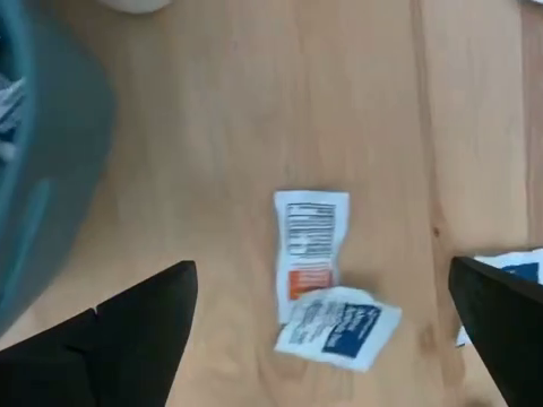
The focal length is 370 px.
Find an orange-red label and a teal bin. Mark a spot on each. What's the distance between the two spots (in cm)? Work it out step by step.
Orange-red label: at (308, 280), depth ≈ 17.4 cm
Teal bin: at (1, 225), depth ≈ 8.5 cm
Gap in the image plane ≈ 8.3 cm
Depth gap = 17.4 - 8.5 = 8.9 cm
Straight-line distance = √(gap in the image plane² + depth gap²) = √(8.3² + 8.9²) = 12.2 cm
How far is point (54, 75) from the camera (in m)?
0.091
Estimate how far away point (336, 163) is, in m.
0.162
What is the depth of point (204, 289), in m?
0.173
